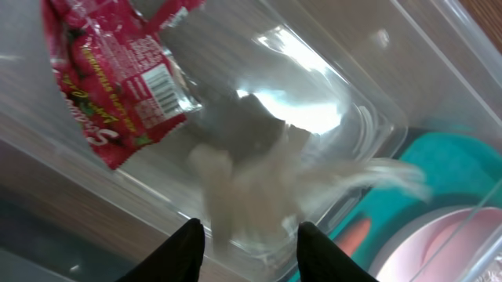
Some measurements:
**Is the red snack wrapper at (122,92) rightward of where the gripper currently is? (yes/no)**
No

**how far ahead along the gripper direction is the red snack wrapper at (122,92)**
Approx. 8.5 centimeters

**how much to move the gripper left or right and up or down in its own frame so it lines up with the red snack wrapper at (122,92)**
8.0 centimeters to the left / 3.0 centimeters up

